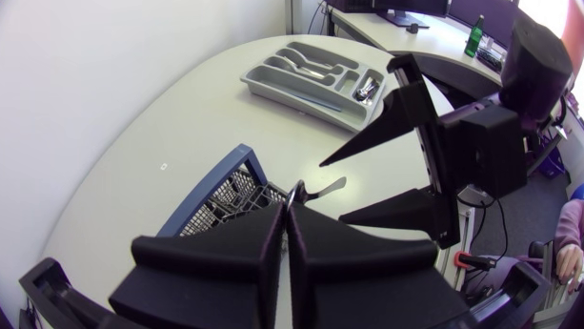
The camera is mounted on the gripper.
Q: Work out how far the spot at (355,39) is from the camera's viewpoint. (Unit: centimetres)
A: 101.3 cm
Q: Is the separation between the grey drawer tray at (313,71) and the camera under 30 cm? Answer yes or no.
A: No
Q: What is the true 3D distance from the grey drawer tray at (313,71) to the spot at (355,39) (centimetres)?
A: 62.3 cm
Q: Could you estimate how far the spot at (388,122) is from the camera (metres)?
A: 0.134 m
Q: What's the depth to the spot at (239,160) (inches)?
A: 8.3 in
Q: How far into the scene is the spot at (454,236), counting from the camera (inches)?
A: 5.3 in
